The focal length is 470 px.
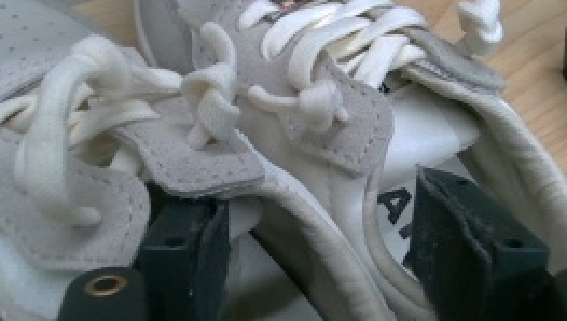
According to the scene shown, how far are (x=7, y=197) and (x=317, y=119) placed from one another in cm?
6.3

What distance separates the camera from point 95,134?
0.283 ft

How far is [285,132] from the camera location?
92 millimetres

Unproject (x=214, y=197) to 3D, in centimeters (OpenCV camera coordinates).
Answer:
(-1.3, 0.7, 8.5)

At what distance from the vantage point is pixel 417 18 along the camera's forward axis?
0.380 ft

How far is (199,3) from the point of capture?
5.20 inches

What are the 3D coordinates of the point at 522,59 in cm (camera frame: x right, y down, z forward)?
(10.2, -4.3, 20.2)

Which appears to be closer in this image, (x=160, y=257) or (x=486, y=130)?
(x=160, y=257)

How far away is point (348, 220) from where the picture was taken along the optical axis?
0.087m

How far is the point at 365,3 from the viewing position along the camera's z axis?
0.119m

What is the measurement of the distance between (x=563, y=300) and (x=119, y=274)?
63 mm

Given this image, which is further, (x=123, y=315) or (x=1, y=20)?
(x=1, y=20)

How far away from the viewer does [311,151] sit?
0.090 m

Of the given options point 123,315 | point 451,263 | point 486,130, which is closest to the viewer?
point 123,315

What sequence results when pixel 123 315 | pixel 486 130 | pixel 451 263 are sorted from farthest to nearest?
pixel 486 130
pixel 451 263
pixel 123 315

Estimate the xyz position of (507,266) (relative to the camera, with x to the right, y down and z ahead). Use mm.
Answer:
(34, 16, 70)

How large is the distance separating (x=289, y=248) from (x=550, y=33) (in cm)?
18.1

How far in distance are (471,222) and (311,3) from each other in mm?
69

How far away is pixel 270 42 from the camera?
0.369 ft

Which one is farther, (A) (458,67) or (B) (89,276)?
(A) (458,67)

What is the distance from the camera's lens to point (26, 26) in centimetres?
11.9

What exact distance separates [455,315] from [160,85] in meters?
0.069

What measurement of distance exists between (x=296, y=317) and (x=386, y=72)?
0.195ft
